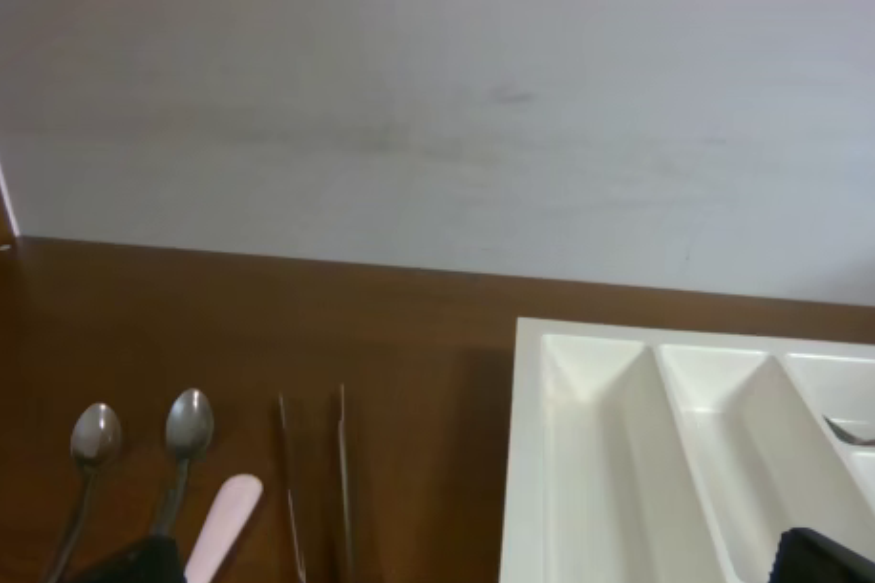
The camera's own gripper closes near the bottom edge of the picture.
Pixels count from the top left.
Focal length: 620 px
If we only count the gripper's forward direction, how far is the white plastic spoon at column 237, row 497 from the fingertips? 192 mm
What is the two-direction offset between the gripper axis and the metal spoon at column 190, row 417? left by 177 mm and down by 131 mm
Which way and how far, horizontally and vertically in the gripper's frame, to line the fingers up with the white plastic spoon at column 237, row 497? left by 133 mm and down by 148 mm
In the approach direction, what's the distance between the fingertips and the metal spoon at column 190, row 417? 244 mm
